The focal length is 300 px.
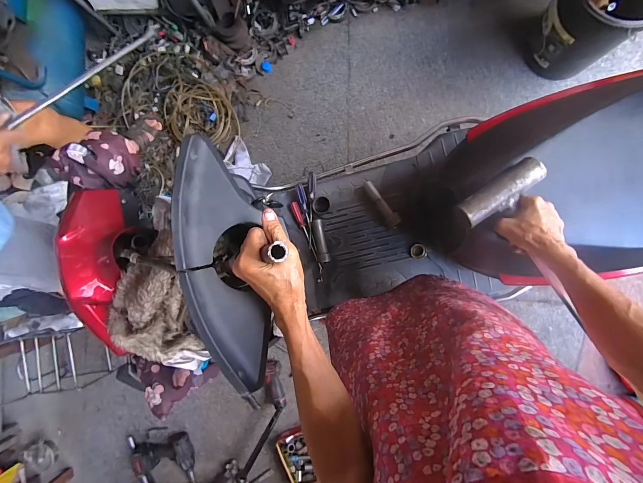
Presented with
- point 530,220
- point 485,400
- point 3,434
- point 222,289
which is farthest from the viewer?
point 3,434

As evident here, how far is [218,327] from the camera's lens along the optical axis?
37.6cm

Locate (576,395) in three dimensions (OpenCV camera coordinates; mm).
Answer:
(181, 109, 214)

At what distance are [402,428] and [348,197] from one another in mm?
693

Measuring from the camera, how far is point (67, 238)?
2.202ft

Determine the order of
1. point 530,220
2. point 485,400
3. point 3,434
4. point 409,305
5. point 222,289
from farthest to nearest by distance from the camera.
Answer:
point 3,434
point 409,305
point 530,220
point 222,289
point 485,400

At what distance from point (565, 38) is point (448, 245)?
0.911m

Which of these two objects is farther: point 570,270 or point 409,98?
point 409,98

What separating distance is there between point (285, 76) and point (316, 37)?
0.203 metres

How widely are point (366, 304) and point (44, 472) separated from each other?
177.3 cm

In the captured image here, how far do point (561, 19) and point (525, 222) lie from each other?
36.16 inches

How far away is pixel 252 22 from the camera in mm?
1235

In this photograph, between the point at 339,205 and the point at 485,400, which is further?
the point at 339,205

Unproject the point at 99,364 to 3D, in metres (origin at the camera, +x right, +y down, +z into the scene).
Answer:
(-1.089, 0.606, 1.481)

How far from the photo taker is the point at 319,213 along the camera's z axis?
3.022 feet

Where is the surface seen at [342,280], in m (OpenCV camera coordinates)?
(0.064, 0.118, 0.921)

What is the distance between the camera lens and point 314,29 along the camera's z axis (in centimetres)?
126.7

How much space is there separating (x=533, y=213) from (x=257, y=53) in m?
1.254

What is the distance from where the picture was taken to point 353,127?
1.264 m

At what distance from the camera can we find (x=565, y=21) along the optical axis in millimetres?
918

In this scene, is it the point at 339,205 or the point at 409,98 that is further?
the point at 409,98

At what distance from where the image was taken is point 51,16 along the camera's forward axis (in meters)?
1.087

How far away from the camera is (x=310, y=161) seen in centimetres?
129.5
